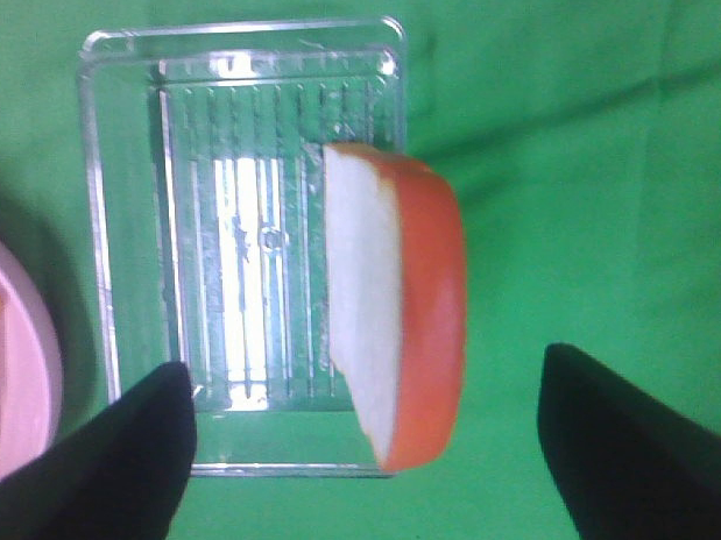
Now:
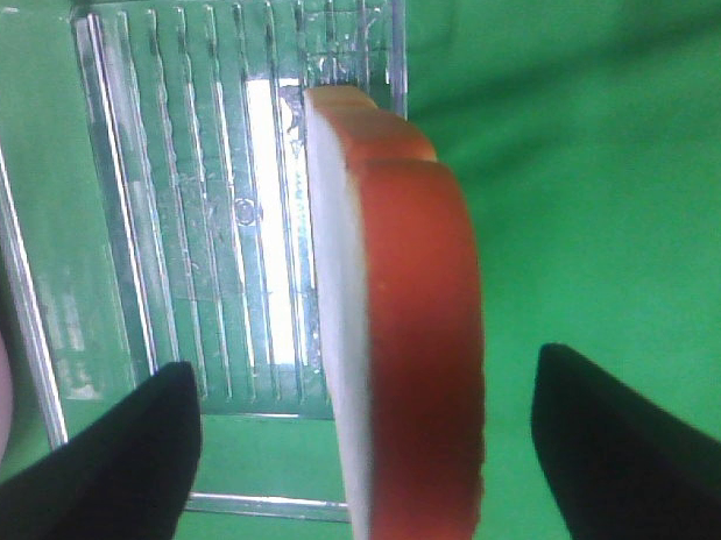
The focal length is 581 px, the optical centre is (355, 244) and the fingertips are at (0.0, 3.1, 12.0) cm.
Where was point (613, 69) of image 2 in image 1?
[546, 132]
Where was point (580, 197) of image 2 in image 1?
[528, 224]
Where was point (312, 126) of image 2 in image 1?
[335, 166]
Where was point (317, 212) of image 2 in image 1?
[334, 231]
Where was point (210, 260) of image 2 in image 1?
[239, 278]
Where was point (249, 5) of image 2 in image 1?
[286, 87]
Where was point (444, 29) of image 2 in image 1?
[426, 105]
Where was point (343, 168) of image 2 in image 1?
[374, 179]
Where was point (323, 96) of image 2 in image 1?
[342, 146]
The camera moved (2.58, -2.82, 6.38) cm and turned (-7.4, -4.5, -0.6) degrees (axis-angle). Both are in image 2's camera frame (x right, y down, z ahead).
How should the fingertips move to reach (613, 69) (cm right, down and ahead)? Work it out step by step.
Match in image 1: (546, 132)
Lens distortion: small
Corrected for the turn = (546, 132) rotated by (7.4, 4.5, 0.6) degrees = (607, 49)
Shift in y = 49 - 69 = -20 px
Pixels from centre = 49 - 244 = -195 px
Depth = (focal length * move down - pixels from centre * move ahead) / shift = (581 * (-2.82) - (-195) * 6.38) / (-20) = (-1638.42 - (-1244.1)) / (-20) = -394.32 / (-20) = 19.7 cm
Right of the camera = (x - centre x) * depth / focal length = (613 - 355) * 19.7 / 581 = 8.7 cm
Down from the camera = (y - centre y) * depth / focal length = (69 - 244) * 19.7 / 581 = -5.9 cm
From the fingertips = (right, down, depth) - fingertips = (8.7, -5.9, 19.7) - (0.0, 3.1, 12.0) = (8.7, -9.0, 7.7) cm
Between the fingers? no
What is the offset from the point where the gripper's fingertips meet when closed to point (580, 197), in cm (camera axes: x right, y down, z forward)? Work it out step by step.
Match in image 1: (528, 224)
Lens distortion: small
Corrected for the turn = (528, 224) rotated by (7.4, 4.5, 0.6) degrees = (582, 149)
Shift in y = 149 - 197 = -48 px
Pixels from centre = 149 - 244 = -95 px
Depth = (focal length * move down - pixels from centre * move ahead) / shift = (581 * (-2.82) - (-95) * 6.38) / (-48) = (-1638.42 - (-606.1)) / (-48) = -1032.32 / (-48) = 21.5 cm
Right of the camera = (x - centre x) * depth / focal length = (580 - 355) * 21.5 / 581 = 8.3 cm
Down from the camera = (y - centre y) * depth / focal length = (197 - 244) * 21.5 / 581 = -1.7 cm
From the fingertips = (right, down, depth) - fingertips = (8.3, -1.7, 21.5) - (0.0, 3.1, 12.0) = (8.3, -4.8, 9.5) cm
Between the fingers? no
